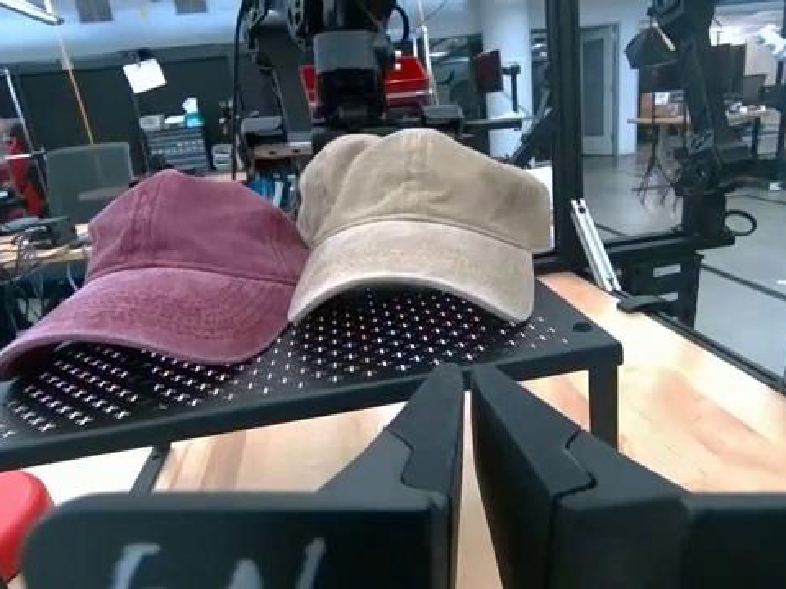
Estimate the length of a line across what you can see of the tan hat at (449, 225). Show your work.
Real span: about 16.3 cm
Edges: (300, 225), (549, 225)
Apparent span = 549 - 300 = 249 px
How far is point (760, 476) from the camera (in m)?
0.349
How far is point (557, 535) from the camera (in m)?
0.060
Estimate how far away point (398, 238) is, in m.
0.281
